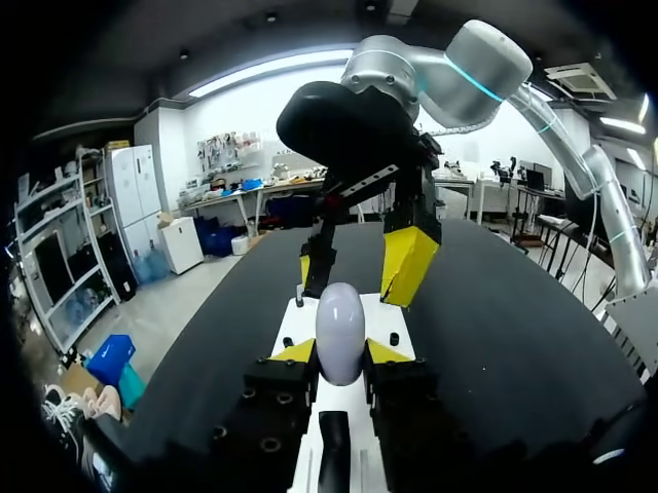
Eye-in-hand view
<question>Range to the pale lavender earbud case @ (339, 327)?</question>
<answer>Approximately 0.09 m.</answer>
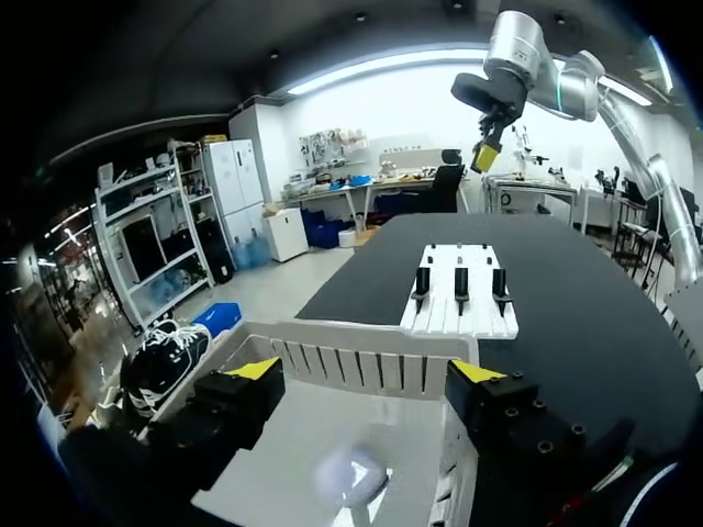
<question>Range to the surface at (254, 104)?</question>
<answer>Approximately 2.66 m.</answer>
